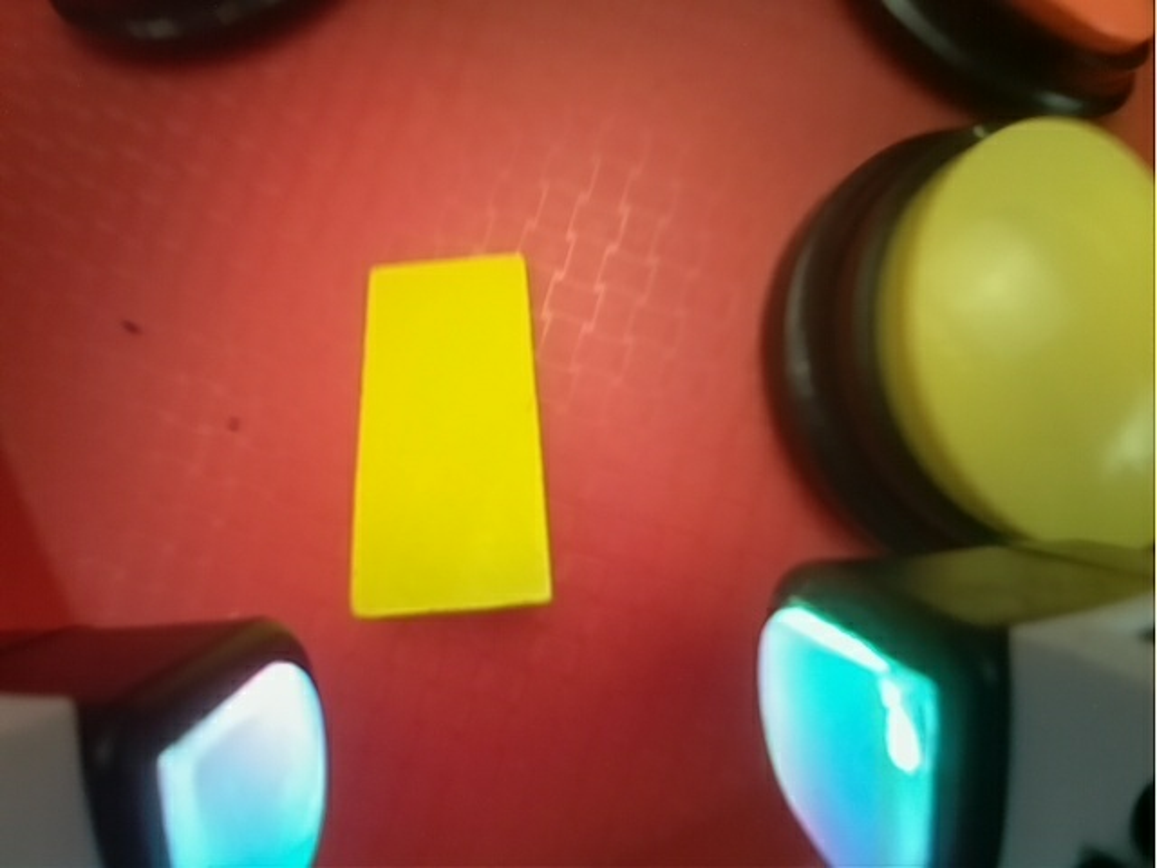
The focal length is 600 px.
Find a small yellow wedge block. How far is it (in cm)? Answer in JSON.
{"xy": [452, 537], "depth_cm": 9.2}
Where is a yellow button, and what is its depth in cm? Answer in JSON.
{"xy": [1015, 320], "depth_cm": 8.3}
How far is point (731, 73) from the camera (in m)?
0.118
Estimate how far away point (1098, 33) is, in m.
0.095
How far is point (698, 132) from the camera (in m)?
0.117
